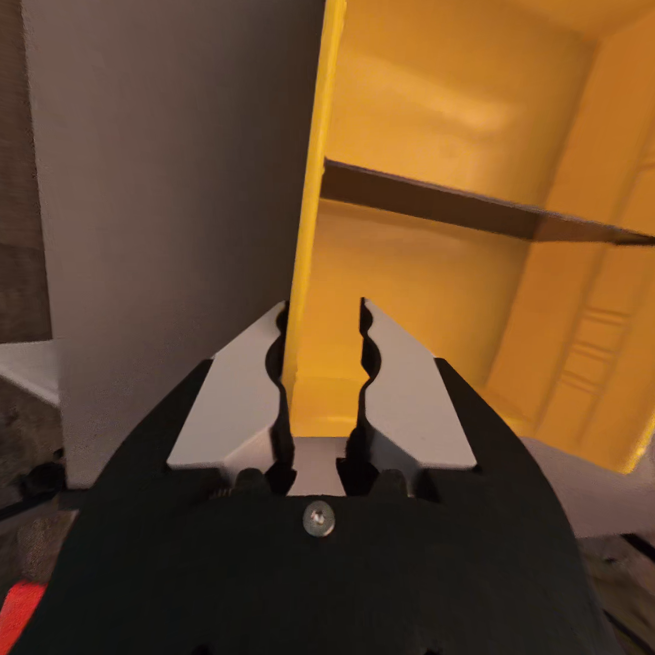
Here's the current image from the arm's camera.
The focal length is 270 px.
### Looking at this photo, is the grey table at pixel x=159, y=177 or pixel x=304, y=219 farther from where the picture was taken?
the grey table at pixel x=159, y=177

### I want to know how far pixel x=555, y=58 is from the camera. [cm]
18.3 centimetres

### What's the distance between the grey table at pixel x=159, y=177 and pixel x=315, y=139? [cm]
12.2 centimetres

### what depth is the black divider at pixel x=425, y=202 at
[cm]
15.3 centimetres

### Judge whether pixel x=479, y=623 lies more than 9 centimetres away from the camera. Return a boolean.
false

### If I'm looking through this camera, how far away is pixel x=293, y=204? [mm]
180 millimetres

